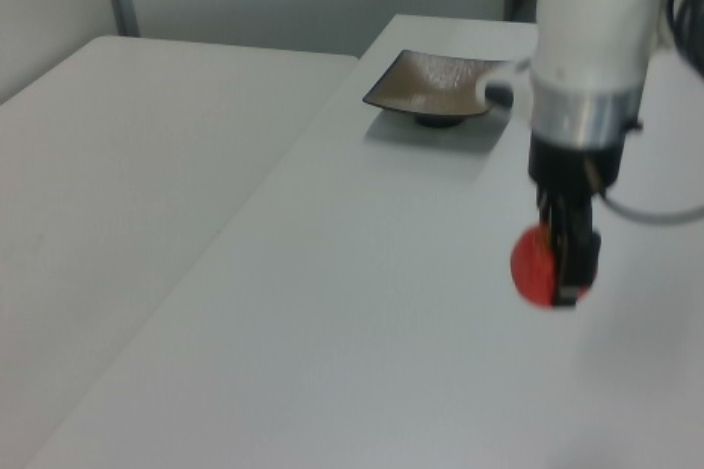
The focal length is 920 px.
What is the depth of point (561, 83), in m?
0.697
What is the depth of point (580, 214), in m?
0.769
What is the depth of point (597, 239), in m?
0.750
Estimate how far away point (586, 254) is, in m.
0.759
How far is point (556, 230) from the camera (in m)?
0.792
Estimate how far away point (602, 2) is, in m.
0.643
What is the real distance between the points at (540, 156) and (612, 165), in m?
0.059
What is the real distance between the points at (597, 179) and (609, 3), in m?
0.155
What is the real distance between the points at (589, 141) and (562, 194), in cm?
5.9
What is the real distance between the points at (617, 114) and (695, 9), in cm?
9.6
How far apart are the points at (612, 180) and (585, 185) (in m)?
0.029
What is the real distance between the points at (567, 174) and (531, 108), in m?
0.062
